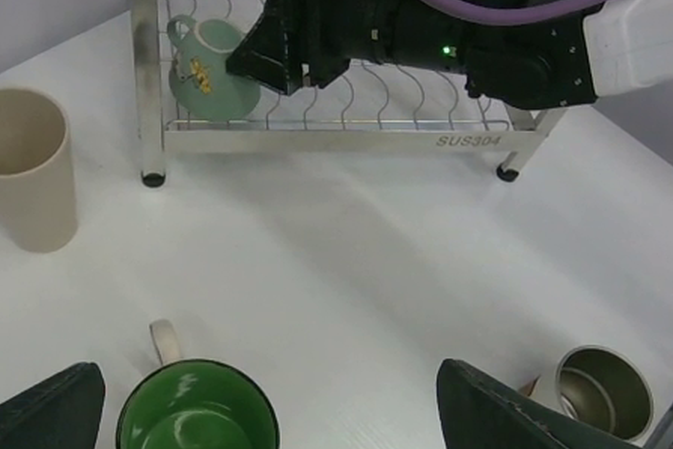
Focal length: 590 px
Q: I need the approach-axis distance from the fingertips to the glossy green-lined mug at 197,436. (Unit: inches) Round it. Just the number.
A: 5
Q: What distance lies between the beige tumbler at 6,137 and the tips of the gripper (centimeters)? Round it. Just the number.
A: 42
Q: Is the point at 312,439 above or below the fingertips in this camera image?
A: below
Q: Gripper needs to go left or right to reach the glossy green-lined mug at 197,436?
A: left
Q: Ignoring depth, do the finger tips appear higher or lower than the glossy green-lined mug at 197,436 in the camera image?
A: higher
